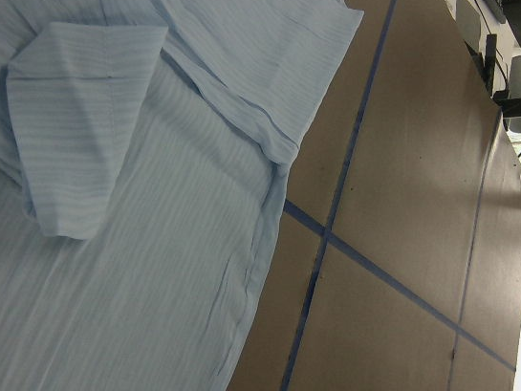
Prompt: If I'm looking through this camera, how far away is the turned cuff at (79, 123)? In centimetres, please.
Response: The camera is 23.7cm from the turned cuff at (79, 123).

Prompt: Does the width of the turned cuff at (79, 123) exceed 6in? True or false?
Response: False.

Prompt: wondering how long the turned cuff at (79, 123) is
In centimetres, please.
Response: Probably 10.3cm.

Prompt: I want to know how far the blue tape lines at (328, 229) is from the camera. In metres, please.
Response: The depth is 0.417m.

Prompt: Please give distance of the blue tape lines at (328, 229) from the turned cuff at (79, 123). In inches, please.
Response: roughly 10.1in

